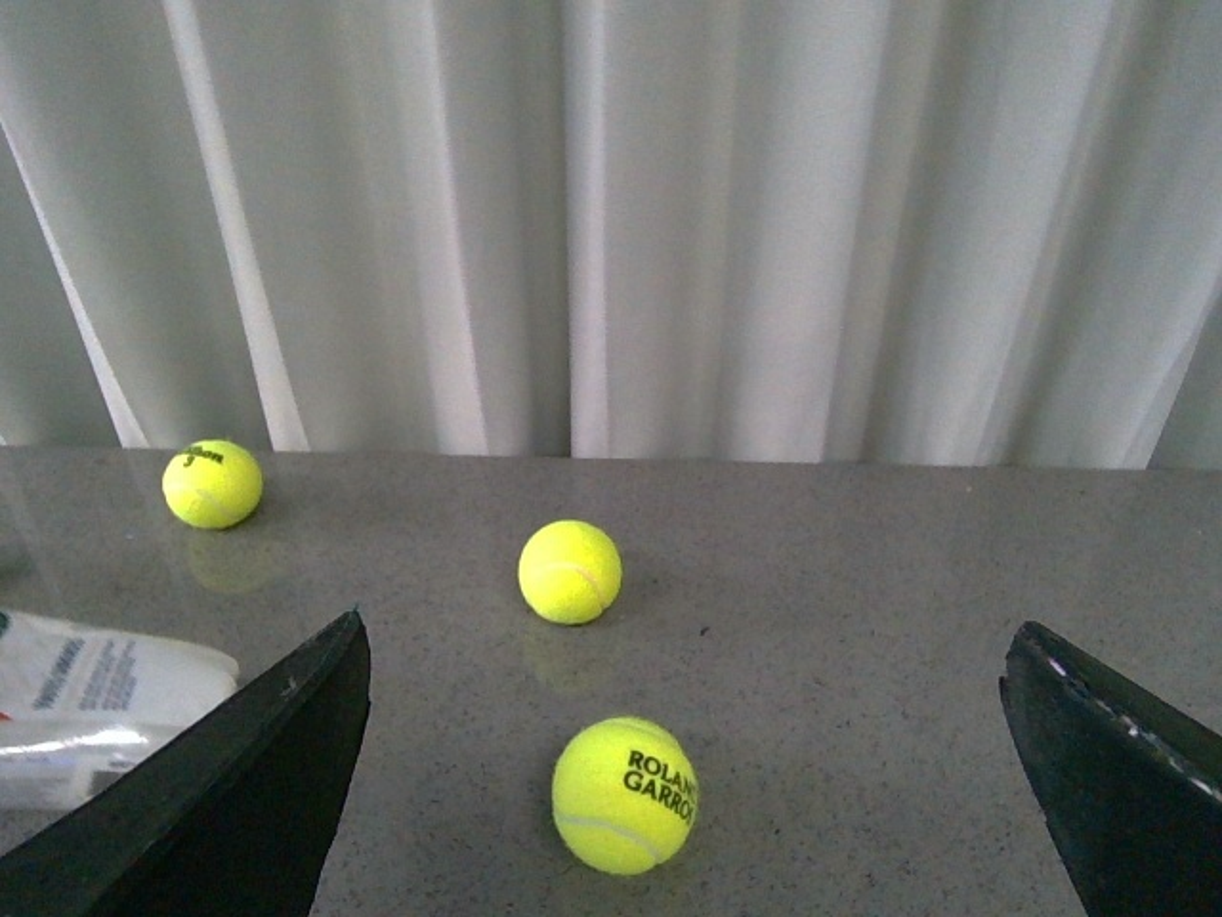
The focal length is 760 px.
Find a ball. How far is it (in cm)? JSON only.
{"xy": [625, 791], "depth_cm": 33.2}
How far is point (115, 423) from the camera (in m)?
0.70
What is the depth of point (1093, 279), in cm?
65.3
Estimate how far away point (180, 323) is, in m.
0.68
